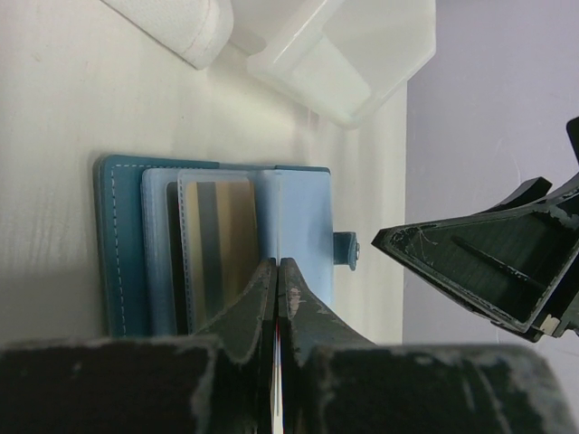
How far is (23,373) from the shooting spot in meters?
0.03

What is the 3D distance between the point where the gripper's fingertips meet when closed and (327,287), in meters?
0.07

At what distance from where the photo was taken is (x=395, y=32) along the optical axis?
0.750 ft

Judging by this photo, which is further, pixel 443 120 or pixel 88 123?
pixel 443 120

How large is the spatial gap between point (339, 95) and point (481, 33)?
589mm

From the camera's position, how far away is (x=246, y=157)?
0.19 m

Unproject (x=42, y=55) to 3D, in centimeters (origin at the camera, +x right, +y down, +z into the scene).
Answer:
(-6.4, -4.2, 9.9)

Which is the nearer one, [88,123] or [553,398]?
[553,398]

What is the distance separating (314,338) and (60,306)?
2.83 inches

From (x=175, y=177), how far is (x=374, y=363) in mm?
104

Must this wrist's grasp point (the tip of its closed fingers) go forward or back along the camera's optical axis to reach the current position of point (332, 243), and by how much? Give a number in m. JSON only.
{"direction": "forward", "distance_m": 0.077}

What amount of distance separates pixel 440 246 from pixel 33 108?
19.0 cm

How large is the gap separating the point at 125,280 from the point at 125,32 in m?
0.08

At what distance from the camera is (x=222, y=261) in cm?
13.9

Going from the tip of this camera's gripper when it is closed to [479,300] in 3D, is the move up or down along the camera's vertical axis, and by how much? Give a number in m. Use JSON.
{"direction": "down", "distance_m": 0.024}

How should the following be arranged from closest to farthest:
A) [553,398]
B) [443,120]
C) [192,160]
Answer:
[553,398]
[192,160]
[443,120]

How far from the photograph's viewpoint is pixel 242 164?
18.5 cm

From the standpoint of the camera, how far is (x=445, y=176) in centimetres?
65.3

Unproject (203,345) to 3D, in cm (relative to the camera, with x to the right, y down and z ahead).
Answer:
(-0.7, 1.1, 3.3)

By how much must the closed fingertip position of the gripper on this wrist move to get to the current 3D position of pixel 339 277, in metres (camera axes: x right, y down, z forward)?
(0.044, 0.029, 0.165)

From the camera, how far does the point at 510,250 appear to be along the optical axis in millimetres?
206

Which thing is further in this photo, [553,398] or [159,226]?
[159,226]

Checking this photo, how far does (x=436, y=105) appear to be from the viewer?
2.199 feet

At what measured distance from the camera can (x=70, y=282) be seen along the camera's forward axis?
106 mm

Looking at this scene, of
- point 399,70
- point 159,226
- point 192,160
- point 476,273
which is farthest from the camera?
point 399,70

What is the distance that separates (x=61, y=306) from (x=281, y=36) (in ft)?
0.37

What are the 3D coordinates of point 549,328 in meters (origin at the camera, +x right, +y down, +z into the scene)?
(0.131, 0.056, 0.196)
